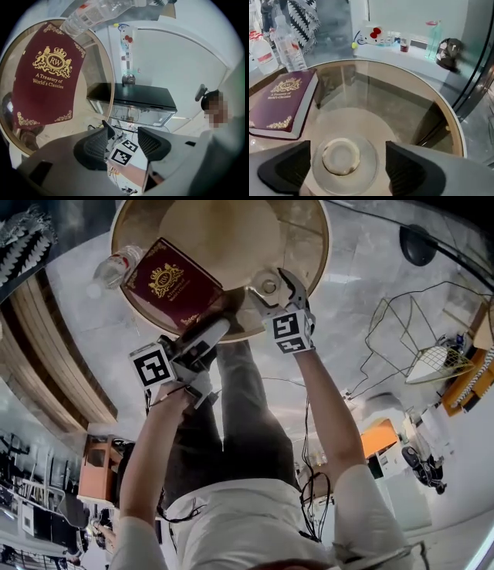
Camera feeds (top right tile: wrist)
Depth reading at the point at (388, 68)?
It's 0.408 metres away.
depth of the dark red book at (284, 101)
Roughly 0.159 metres.
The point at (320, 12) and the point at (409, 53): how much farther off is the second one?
I'd say 0.284 metres.
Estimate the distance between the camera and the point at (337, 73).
About 0.455 metres.
